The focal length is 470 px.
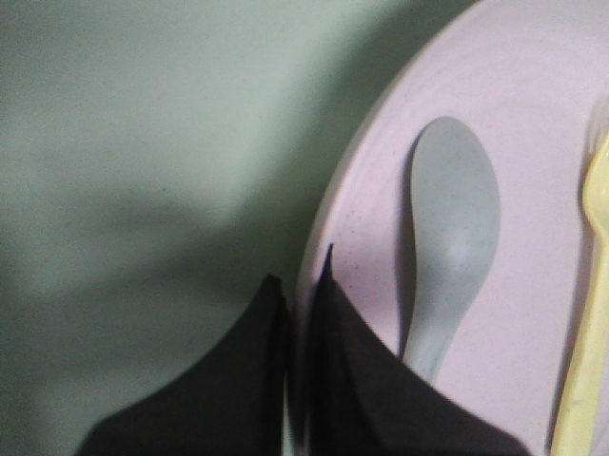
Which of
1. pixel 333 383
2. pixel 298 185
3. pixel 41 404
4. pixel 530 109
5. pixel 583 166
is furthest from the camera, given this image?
pixel 583 166

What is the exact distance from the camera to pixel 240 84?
0.131 meters

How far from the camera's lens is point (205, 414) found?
6.2 cm

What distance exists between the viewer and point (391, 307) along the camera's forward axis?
15.9 centimetres

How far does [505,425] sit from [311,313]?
135 millimetres

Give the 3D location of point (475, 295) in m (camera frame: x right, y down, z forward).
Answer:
(0.063, 0.033, 0.174)

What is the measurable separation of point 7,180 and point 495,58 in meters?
0.150

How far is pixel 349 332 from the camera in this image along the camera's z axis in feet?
0.301

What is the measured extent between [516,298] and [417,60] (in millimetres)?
111

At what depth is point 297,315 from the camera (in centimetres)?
11.7

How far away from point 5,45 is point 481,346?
0.182 metres

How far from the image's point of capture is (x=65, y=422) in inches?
4.34

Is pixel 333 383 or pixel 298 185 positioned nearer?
pixel 333 383

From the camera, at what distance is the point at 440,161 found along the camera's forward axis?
0.155 meters

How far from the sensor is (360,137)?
126 millimetres

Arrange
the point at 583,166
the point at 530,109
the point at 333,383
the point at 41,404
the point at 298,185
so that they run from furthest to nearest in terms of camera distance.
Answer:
the point at 583,166 → the point at 530,109 → the point at 298,185 → the point at 41,404 → the point at 333,383

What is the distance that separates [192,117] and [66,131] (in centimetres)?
3.0

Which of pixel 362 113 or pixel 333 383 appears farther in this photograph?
pixel 362 113

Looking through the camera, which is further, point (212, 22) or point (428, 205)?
point (428, 205)

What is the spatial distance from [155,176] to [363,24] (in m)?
0.084

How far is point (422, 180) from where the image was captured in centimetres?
15.4

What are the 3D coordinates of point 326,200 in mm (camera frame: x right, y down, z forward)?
(6, -2, 123)

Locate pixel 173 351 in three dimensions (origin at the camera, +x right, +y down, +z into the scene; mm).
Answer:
(-35, 38, 123)
